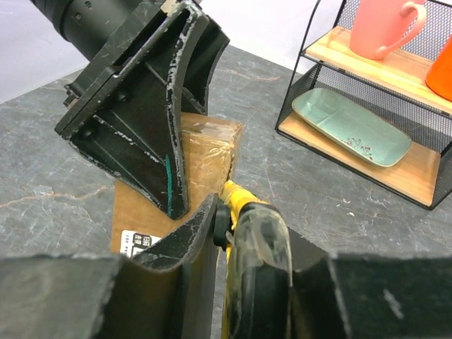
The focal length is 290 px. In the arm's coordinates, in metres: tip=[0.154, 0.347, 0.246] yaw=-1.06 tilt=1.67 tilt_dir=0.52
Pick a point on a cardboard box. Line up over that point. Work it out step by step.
Cardboard box: at (211, 139)
Where the gripper would land: (210, 336)
Error right in the image ≈ -0.014 m
Error up in the image ≈ 0.042 m
Image right, in the arm's axes = (cos(yaw), sin(yaw)) = (cos(-1.06), sin(-1.06)) = (0.489, -0.872)
Image up, in the arm's axes = (-sin(yaw), cos(yaw)) = (0.872, 0.489)
Move = error right · image right + error up · image up = -0.014 · (0.489, -0.872) + 0.042 · (0.872, 0.489) = (0.030, 0.033) m
Goal = tip + move = (0.154, 0.347) + (0.030, 0.033) = (0.184, 0.380) m
Distance to move = √(0.030² + 0.033²) = 0.045 m
Lined up before the move (within 0.02 m)? 0.045 ≥ 0.02, so no
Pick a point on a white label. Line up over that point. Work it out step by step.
White label: at (134, 241)
Where the gripper would land: (210, 336)
Error right in the image ≈ -0.061 m
Error up in the image ≈ 0.011 m
Image right, in the arm's axes = (cos(yaw), sin(yaw)) = (cos(-1.06), sin(-1.06)) = (0.489, -0.872)
Image up, in the arm's axes = (-sin(yaw), cos(yaw)) = (0.872, 0.489)
Move = error right · image right + error up · image up = -0.061 · (0.489, -0.872) + 0.011 · (0.872, 0.489) = (-0.020, 0.059) m
Goal = tip + move = (0.154, 0.347) + (-0.020, 0.059) = (0.134, 0.406) m
Distance to move = √((-0.020)² + 0.059²) = 0.062 m
Lined up before the move (within 0.02 m)? 0.062 ≥ 0.02, so no
